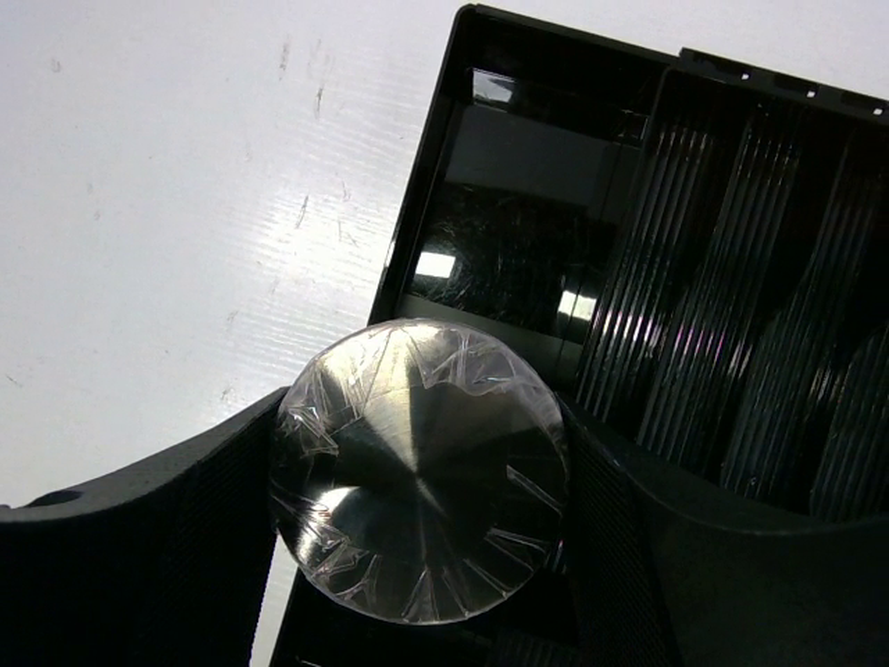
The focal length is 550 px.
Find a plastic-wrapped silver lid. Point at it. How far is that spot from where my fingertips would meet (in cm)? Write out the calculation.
Where the fingertips would meet: pixel (420, 401), depth ≈ 14.9 cm
Plastic-wrapped silver lid: pixel (421, 466), depth ≈ 11.3 cm
Ahead = object depth − fingertip depth = 11.3 − 14.9 = -3.6 cm
Right of the fingertips ≈ 0.2 cm
Down from the fingertips ≈ 0.9 cm
Straight-line distance = √(ahead² + right² + down²) = √((-3.6)² + 0.2² + 0.9²) = 3.7 cm
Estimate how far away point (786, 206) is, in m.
0.249
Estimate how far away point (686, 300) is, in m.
0.254
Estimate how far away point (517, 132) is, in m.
0.266
